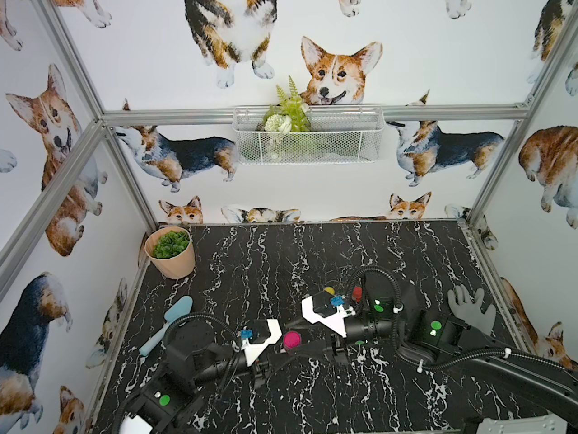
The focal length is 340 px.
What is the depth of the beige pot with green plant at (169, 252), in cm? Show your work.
Actual size ≈ 17.6 cm
Endpoints: (165, 224), (173, 279)
Size in pixels = √((173 - 165)² + (279 - 224)²) = 56 px
Depth = focal length × actual size / size in pixels = 340 × 17.6 / 56 = 106.9 cm
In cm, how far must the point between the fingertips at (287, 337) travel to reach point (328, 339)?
8.9
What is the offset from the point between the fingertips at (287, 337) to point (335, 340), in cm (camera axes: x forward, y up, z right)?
-5.2, 0.9, 8.1
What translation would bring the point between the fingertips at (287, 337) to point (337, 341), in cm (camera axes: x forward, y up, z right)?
-5.4, 0.8, 8.4
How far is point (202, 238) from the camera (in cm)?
120.9
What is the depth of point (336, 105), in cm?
95.2
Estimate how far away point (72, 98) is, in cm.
84.8
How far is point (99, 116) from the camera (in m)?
0.919
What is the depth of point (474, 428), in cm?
66.6
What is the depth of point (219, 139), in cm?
102.8
